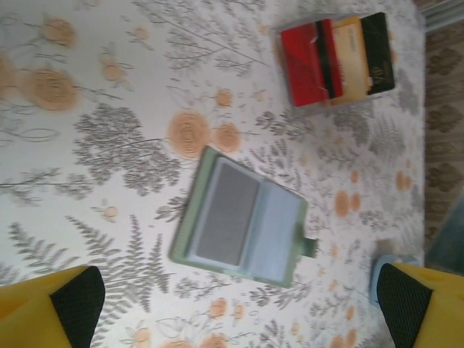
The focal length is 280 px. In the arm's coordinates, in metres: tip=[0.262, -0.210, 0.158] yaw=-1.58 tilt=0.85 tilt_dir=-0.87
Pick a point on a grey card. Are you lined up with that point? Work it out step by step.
Grey card: pixel (228, 212)
Going straight down, the gripper lands at: (108, 232)
Error right in the picture ~ 0.103 m
Error up in the picture ~ 0.010 m
Picture right, in the arm's axes = (cos(yaw), sin(yaw)) = (cos(-1.58), sin(-1.58)) = (-0.009, -1.000)
Picture up, in the arm's axes = (-sin(yaw), cos(yaw)) = (1.000, -0.009)
Move = error right * picture right + error up * picture up = 0.103 * (-0.009, -1.000) + 0.010 * (1.000, -0.009) = (0.009, -0.103) m
New position = tip + move = (0.262, -0.210) + (0.009, -0.103) = (0.271, -0.313) m
Distance to move = sqrt(0.009**2 + (-0.103)**2) = 0.103 m
Lined up (within 0.02 m)? 0.103 >= 0.02, so no
